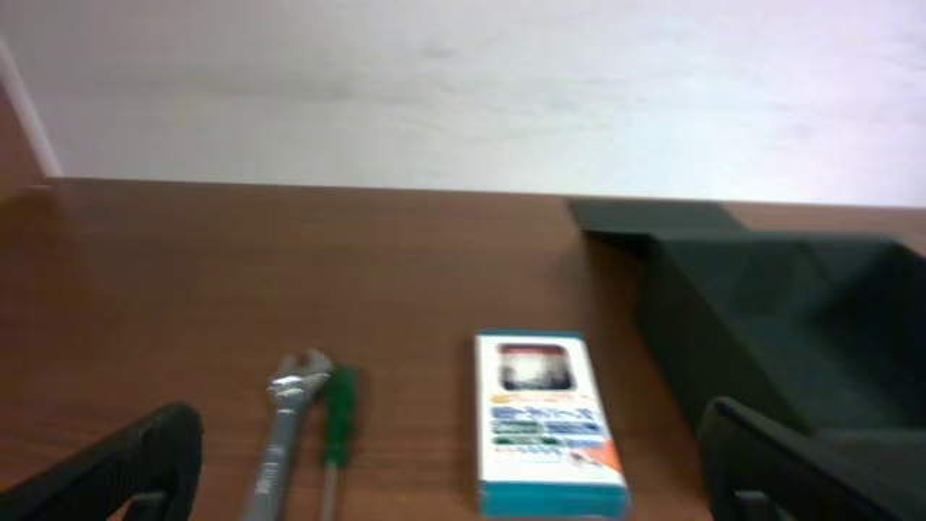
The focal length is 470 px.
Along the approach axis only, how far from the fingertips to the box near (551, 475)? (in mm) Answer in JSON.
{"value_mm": 102}
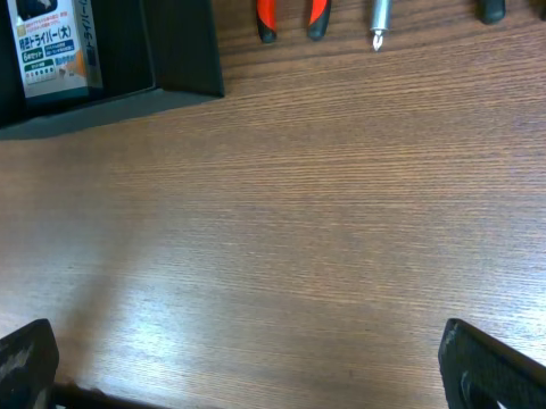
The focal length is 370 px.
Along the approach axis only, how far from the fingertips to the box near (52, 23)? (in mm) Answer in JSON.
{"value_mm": 270}
